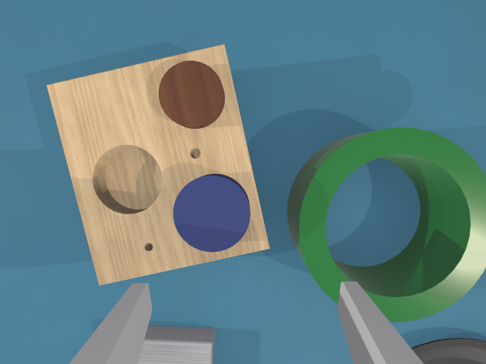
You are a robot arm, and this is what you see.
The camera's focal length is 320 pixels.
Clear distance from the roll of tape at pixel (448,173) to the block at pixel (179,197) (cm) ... 1.6 centimetres
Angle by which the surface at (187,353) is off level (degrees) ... 0 degrees
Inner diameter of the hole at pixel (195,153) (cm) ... 0.5 centimetres
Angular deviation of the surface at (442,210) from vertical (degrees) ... 0 degrees
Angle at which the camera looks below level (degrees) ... 86 degrees
